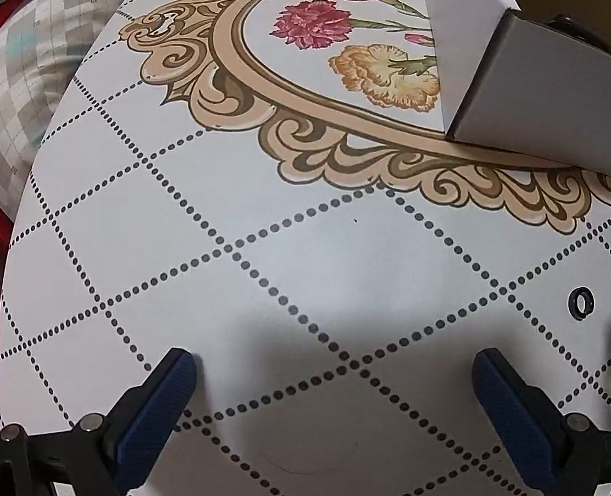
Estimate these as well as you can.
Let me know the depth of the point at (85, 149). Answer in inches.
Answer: about 5.9in
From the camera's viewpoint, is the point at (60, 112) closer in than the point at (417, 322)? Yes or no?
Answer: no
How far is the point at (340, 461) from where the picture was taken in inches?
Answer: about 4.1in
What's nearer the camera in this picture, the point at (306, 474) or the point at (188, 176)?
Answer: the point at (306, 474)
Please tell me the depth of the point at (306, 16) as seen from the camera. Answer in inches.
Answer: about 6.3in
